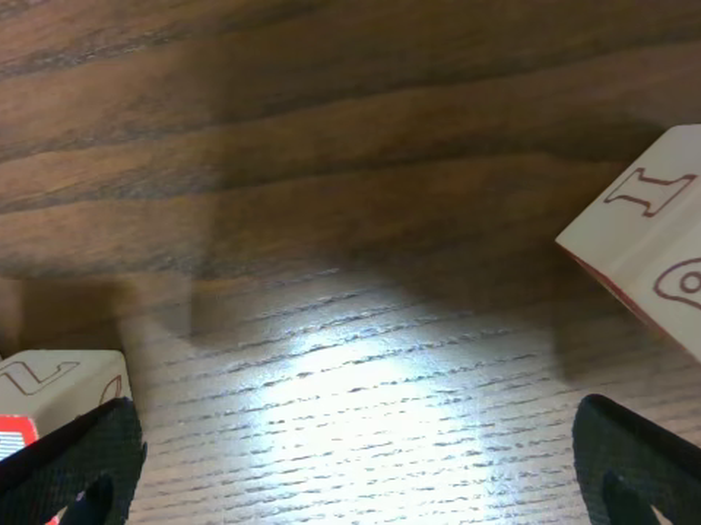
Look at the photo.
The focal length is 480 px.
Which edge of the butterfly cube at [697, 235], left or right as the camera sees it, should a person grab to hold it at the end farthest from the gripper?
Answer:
right
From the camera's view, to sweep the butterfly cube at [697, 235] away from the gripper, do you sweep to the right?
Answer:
yes
